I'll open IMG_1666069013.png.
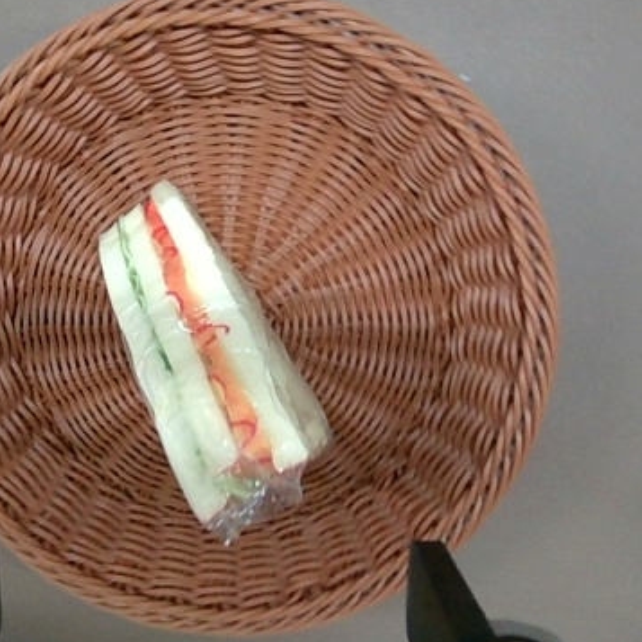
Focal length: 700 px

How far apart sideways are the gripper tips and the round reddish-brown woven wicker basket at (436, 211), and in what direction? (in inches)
3.8 to the right
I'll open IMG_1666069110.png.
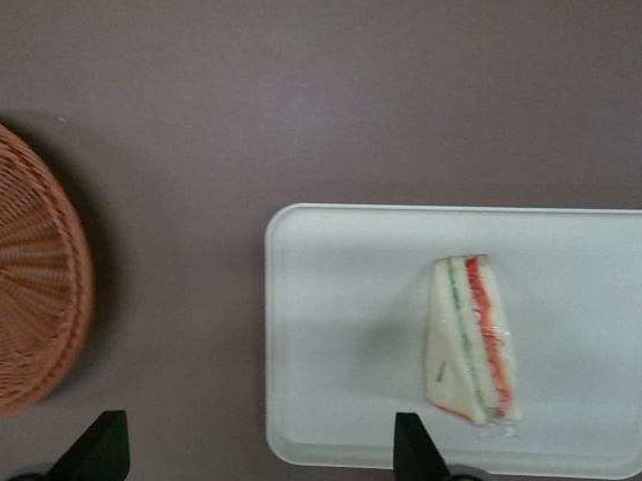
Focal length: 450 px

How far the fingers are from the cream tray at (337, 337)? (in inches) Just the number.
11.0
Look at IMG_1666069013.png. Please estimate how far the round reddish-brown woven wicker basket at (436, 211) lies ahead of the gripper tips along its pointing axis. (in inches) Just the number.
7.2
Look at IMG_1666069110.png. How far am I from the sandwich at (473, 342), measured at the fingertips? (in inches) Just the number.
9.3
